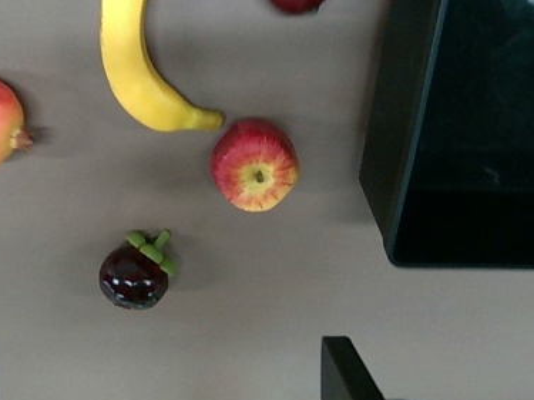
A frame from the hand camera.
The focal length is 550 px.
Operator: Q: in the gripper frame, how should the end effector translate to align with the apple near [254, 158] (cm)? Answer in JSON. Count right and up as positive.
Robot: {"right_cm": 5.3, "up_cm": 2.8}
Operator: how far till the fingertips are even with the apple near [254, 158]
Give it in cm. Answer in JSON.
Robot: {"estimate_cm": 25.6}
Operator: how far from the banana are the gripper tips right now
Give it in cm. Answer in JSON.
Robot: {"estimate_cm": 28.4}
